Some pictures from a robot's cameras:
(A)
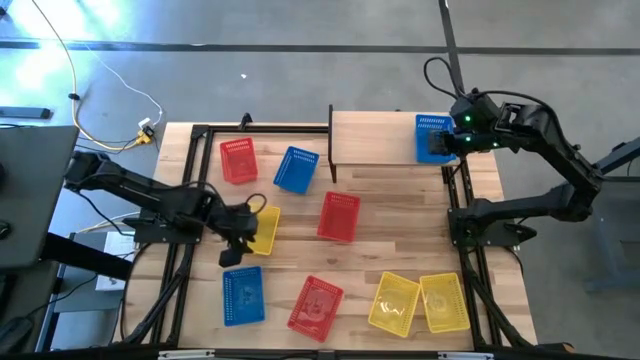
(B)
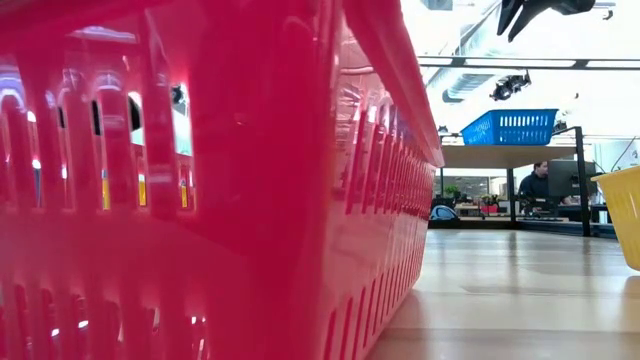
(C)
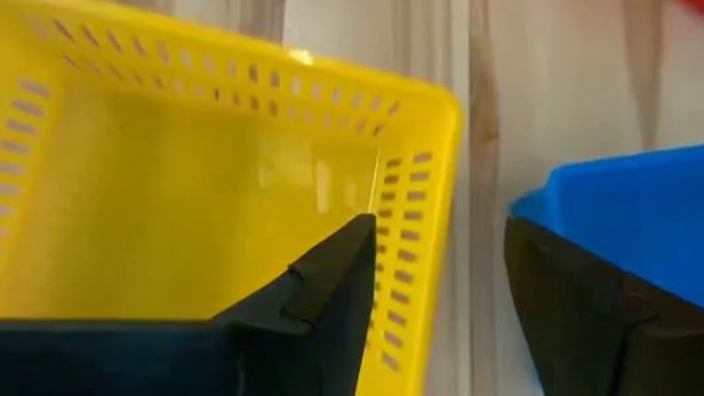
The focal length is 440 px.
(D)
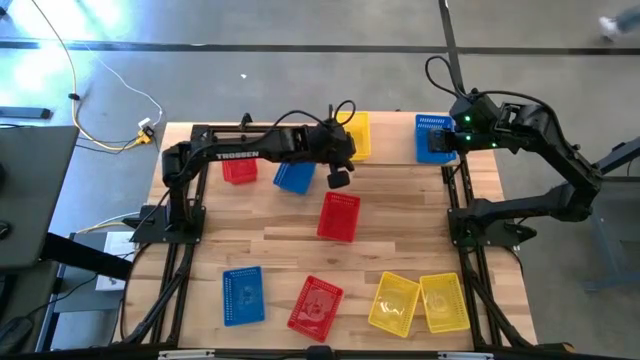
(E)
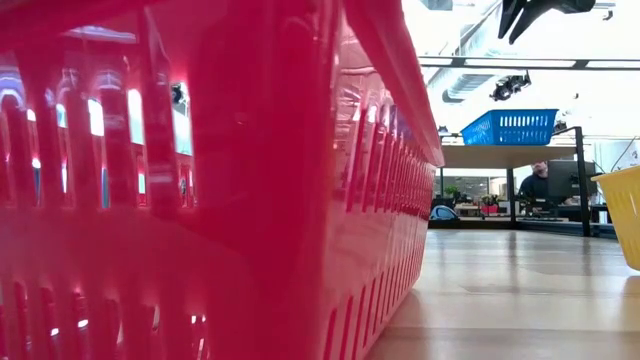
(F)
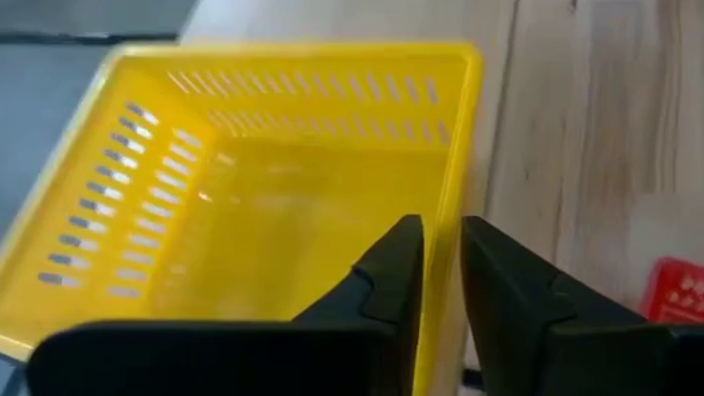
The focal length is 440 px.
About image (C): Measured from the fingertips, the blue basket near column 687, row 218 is 192 mm away.
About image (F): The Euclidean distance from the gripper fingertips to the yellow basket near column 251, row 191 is 116 mm.
